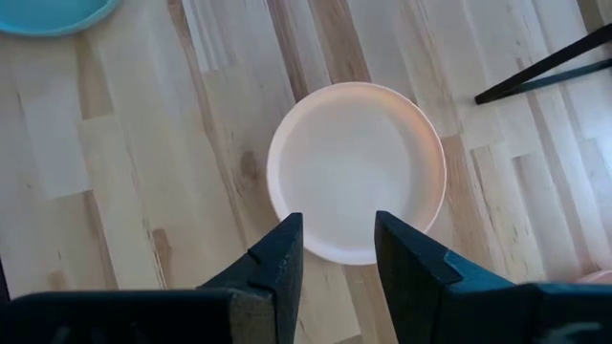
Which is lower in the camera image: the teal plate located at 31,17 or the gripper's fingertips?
the gripper's fingertips

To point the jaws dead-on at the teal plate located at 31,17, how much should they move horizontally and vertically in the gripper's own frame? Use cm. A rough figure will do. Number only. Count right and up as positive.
-29, 9

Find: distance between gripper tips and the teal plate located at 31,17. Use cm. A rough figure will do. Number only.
39

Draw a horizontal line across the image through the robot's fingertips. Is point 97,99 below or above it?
above

